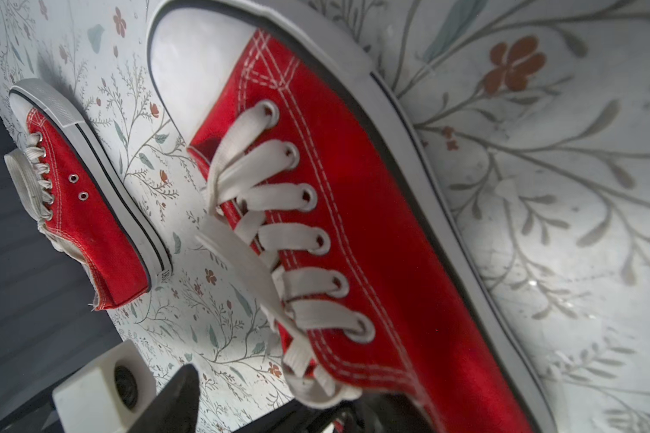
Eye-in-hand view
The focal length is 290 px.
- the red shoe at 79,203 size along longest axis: 24 cm
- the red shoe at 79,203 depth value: 28 cm
